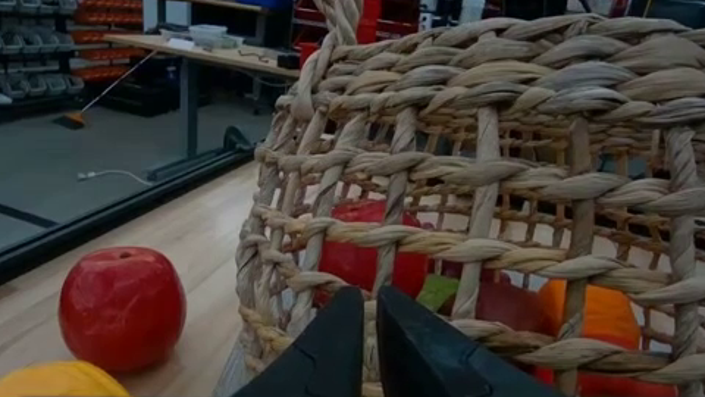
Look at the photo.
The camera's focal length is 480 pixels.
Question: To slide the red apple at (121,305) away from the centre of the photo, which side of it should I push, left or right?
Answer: right

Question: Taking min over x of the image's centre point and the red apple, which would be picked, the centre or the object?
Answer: the object

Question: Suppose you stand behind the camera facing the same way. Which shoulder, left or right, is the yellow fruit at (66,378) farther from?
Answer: right

